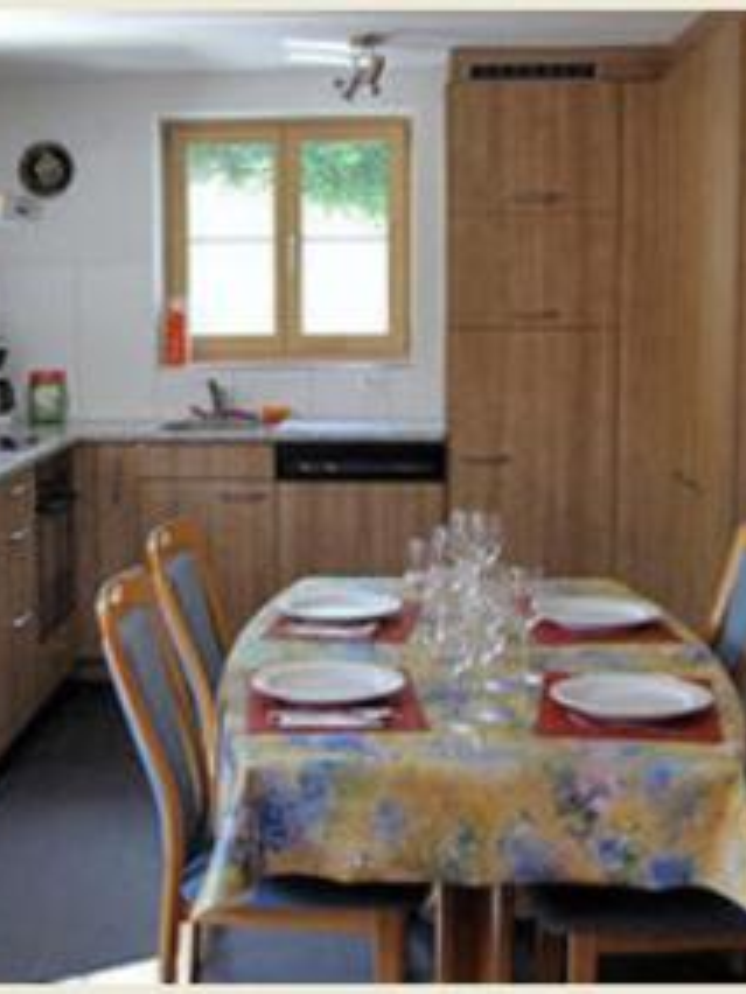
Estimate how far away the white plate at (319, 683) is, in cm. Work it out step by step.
Endpoints: (250, 683), (406, 683)
Real size ≈ 26.4 cm
Size in the image = 406 - 250 = 156 px
Focal length ≈ 1590 px
Depth = focal length · real size / size in the image = 1590 · 26.4 / 156 = 269.1 cm
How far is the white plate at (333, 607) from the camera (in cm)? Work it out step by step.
Endpoints: (279, 605), (402, 605)
Real size ≈ 25.2 cm
Size in the image = 402 - 279 = 123 px
Depth = focal length · real size / size in the image = 1590 · 25.2 / 123 = 325.8 cm
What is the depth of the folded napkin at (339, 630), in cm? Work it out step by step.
Endpoints: (268, 631), (411, 624)
Real size ≈ 28.0 cm
Size in the image = √((411 - 268)² + (631 - 624)²) = 143 px
Depth = focal length · real size / size in the image = 1590 · 28.0 / 143 = 311.3 cm
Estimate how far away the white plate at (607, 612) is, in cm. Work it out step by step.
Endpoints: (539, 614), (661, 614)
Real size ≈ 24.5 cm
Size in the image = 661 - 539 = 122 px
Depth = focal length · real size / size in the image = 1590 · 24.5 / 122 = 319.3 cm
